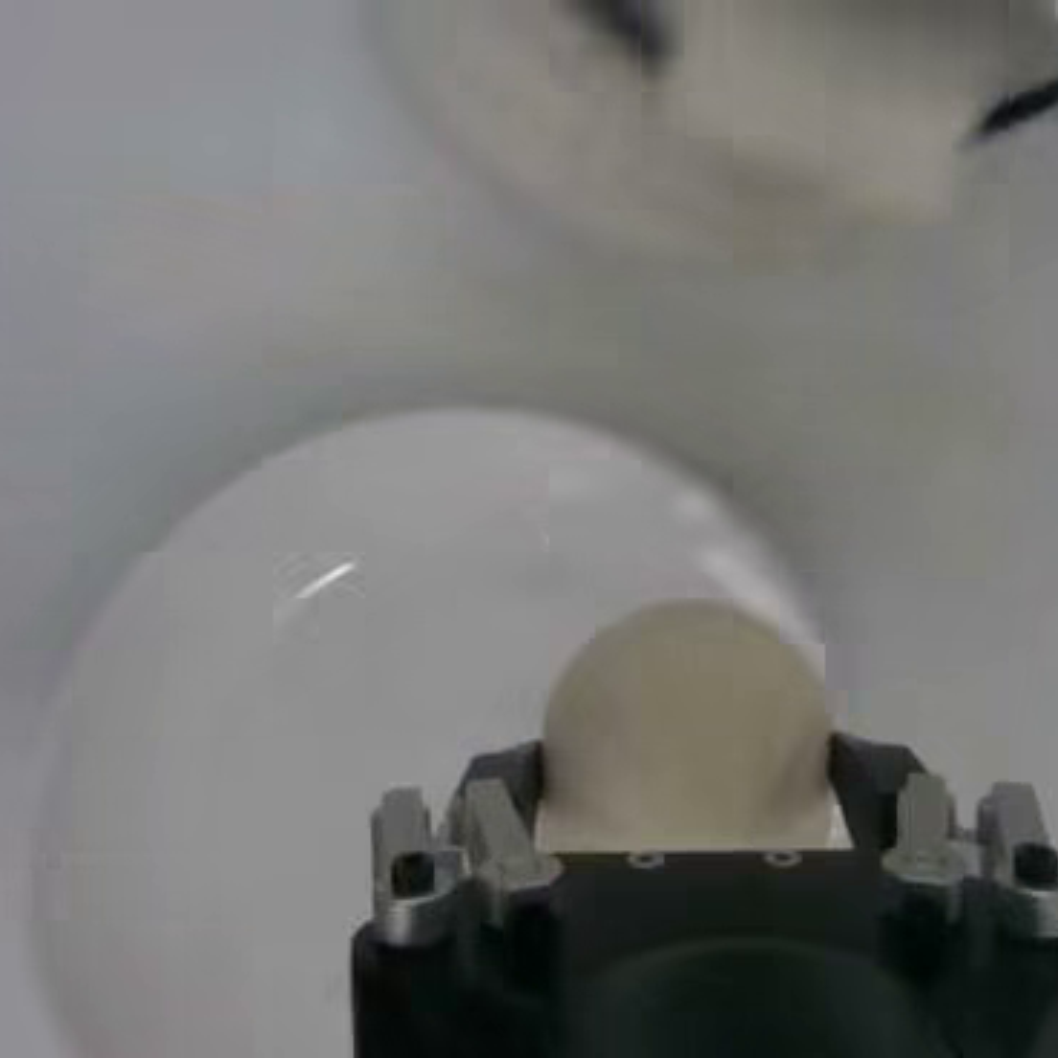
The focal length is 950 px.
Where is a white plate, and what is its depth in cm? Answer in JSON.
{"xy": [337, 639], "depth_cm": 36.2}
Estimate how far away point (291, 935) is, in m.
0.355
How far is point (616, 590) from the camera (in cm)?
39.5
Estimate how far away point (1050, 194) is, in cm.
48.5
